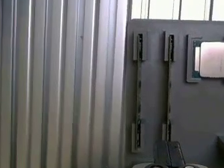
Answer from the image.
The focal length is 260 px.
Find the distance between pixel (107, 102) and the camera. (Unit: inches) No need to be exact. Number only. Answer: 13
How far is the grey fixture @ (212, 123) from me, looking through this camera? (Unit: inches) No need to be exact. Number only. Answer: 13
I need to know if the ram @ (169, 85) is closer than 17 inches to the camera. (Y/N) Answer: Y
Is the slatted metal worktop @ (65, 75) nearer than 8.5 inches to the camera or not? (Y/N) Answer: N
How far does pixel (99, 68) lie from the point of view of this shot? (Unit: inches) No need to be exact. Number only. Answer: 13
